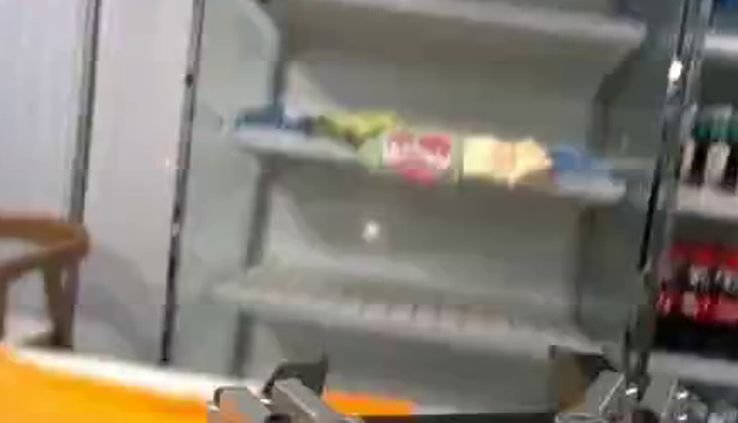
Depth-wise, of point [633, 247] and point [131, 48], the nearer is point [633, 247].
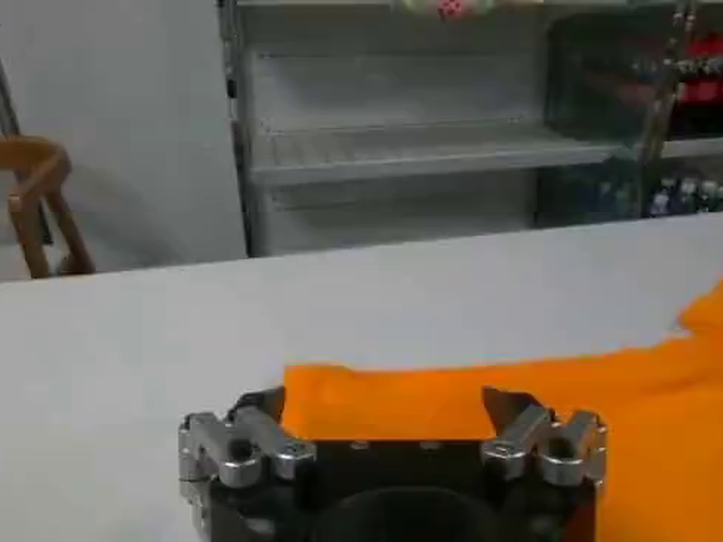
Depth-wise, of point [657, 21] and point [324, 377], the nearer is point [324, 377].
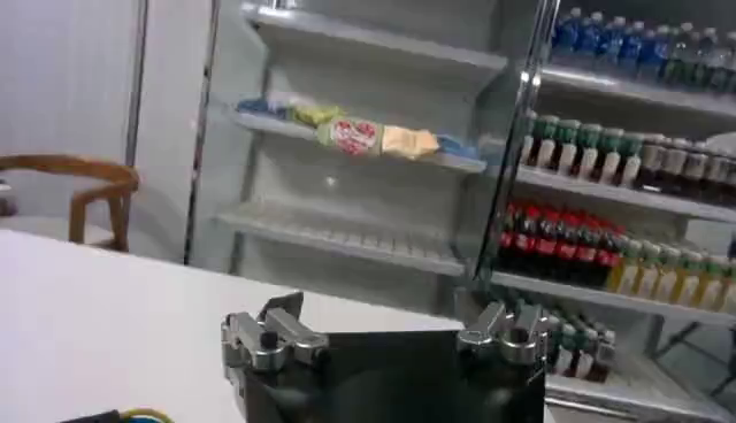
Depth-wise, of point [544, 213] and point [114, 248], the nearer is point [544, 213].
